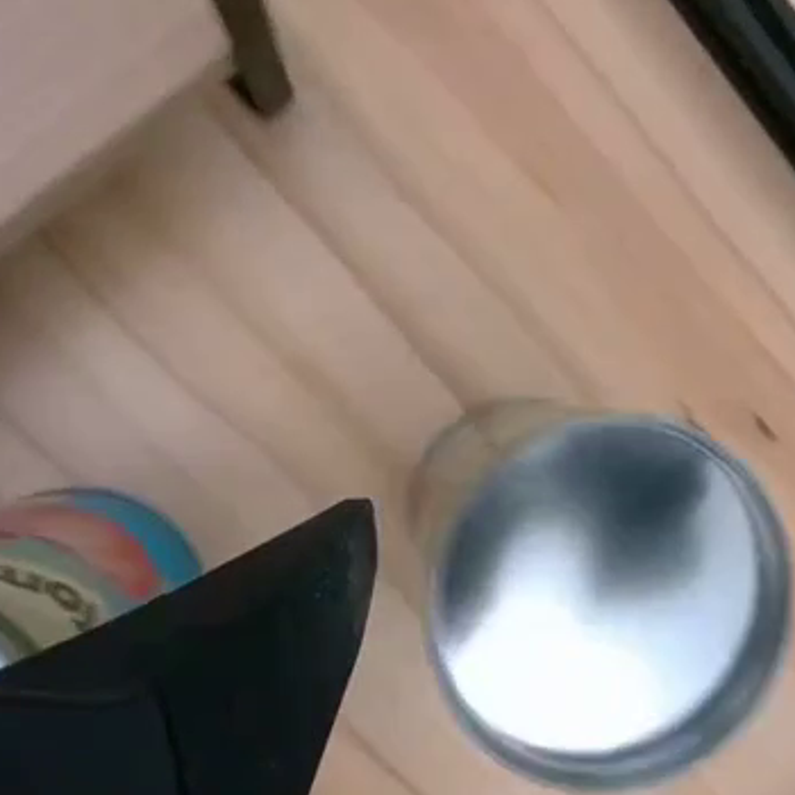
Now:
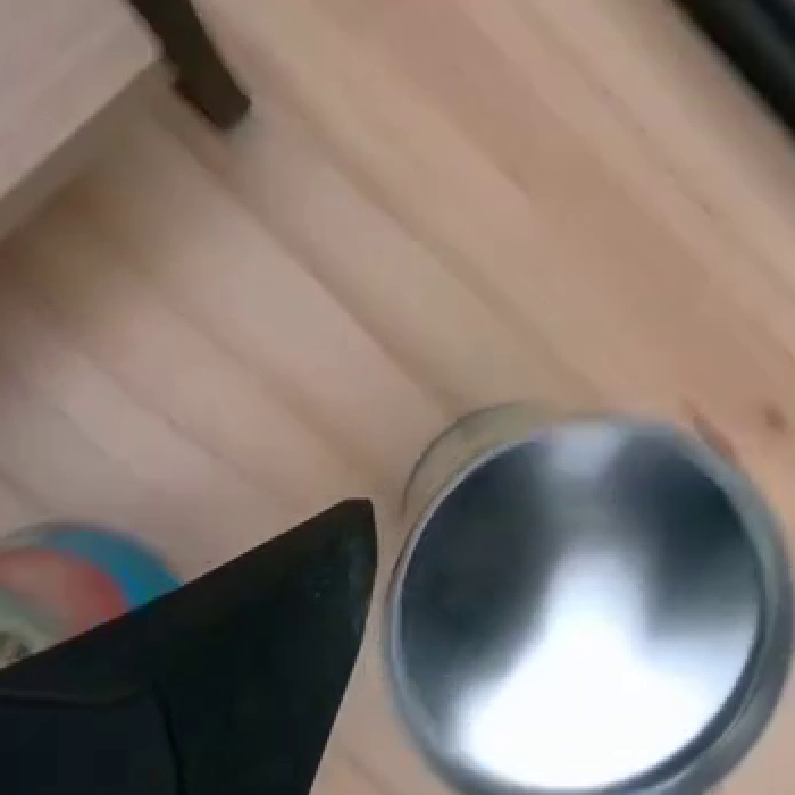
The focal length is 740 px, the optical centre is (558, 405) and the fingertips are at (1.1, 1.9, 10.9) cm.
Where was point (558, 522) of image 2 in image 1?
[577, 509]
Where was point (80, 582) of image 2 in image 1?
[111, 543]
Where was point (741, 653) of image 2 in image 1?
[735, 634]
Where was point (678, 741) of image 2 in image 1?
[676, 710]
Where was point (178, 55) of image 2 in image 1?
[243, 49]
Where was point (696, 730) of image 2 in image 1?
[691, 701]
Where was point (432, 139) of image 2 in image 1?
[460, 138]
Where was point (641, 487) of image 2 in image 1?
[656, 482]
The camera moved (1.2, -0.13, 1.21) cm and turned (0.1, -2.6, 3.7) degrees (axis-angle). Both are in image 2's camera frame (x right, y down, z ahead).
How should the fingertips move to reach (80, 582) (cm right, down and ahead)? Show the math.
Match in image 1: (111, 543)
Lens distortion: small
Corrected for the turn = (111, 543) rotated by (-0.1, 2.6, -3.7) degrees = (165, 568)
Disparity in x = 165 - 80 = 85 px
Pixels from centre = 165 - 558 = -393 px
Depth = (focal length * move right - pixels from centre * move ahead) / disparity = (740 * 1.2 - (-393) * 1.21) / 85 = (888 - (-475.53)) / 85 = 1363.53 / 85 = 16.0 cm
Right of the camera: about -10.5 cm
Down from the camera: about 3.9 cm
From the fingertips = (right, down, depth) - fingertips = (-10.5, 3.9, 16.0) - (1.1, 1.9, 10.9) = (-11.6, 2.0, 5.1) cm
Between the fingers? no
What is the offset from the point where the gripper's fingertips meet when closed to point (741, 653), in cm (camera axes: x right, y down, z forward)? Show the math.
Match in image 1: (735, 634)
Lens distortion: small
Corrected for the turn = (735, 634) rotated by (-0.1, 2.6, -3.7) degrees = (786, 625)
Disparity in x = 786 - 741 = 45 px
Pixels from centre = 786 - 558 = 228 px
Depth = (focal length * move right - pixels from centre * move ahead) / disparity = (740 * 1.2 - 228 * 1.21) / 45 = (888 - 275.88) / 45 = 612.12 / 45 = 13.6 cm
Right of the camera = (x - centre x) * depth / focal length = (741 - 558) * 13.6 / 740 = 3.4 cm
Down from the camera = (y - centre y) * depth / focal length = (653 - 405) * 13.6 / 740 = 4.6 cm
From the fingertips = (right, down, depth) - fingertips = (3.4, 4.6, 13.6) - (1.1, 1.9, 10.9) = (2.3, 2.7, 2.7) cm
Between the fingers? no
